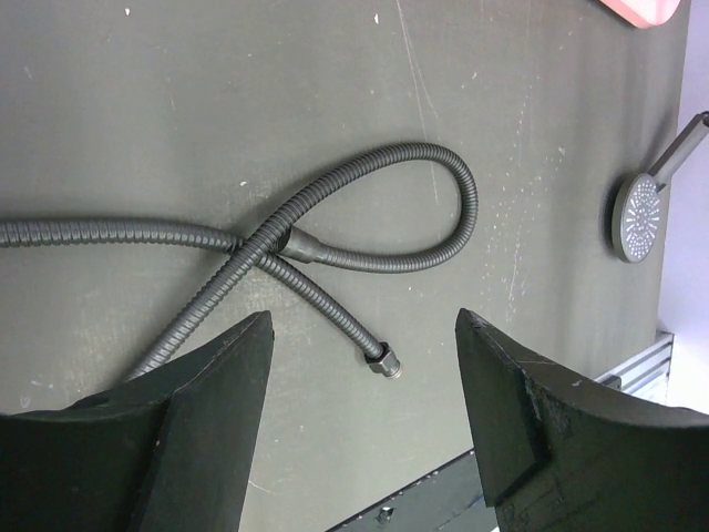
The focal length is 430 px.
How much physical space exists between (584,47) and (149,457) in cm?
56.8

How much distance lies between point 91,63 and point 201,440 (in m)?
0.217

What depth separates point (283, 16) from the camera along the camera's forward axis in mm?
273

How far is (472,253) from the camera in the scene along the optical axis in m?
0.415

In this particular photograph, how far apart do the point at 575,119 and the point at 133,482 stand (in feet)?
1.787

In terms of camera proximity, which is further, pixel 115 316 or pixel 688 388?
pixel 688 388

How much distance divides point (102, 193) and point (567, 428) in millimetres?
242

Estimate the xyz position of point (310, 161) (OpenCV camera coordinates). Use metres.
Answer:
(-0.034, -0.073, 0.299)

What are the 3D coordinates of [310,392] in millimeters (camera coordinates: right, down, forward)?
(-37, 95, 327)

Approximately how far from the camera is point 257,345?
0.426 ft

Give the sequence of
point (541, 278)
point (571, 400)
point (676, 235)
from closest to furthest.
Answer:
point (571, 400), point (541, 278), point (676, 235)

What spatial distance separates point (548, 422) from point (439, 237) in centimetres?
31.2

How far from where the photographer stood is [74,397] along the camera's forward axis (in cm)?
23.5

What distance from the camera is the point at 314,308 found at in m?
0.318

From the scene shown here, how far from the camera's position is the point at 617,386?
638 millimetres

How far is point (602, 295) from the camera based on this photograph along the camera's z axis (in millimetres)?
588

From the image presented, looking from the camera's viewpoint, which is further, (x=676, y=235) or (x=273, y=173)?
(x=676, y=235)

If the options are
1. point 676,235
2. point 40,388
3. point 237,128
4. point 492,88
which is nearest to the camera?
point 40,388

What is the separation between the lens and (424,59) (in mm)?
346

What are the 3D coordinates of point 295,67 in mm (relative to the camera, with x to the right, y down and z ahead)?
(-43, -131, 282)

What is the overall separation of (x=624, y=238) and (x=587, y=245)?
5.2cm

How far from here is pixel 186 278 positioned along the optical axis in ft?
0.858

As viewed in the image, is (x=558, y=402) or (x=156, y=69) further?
(x=156, y=69)
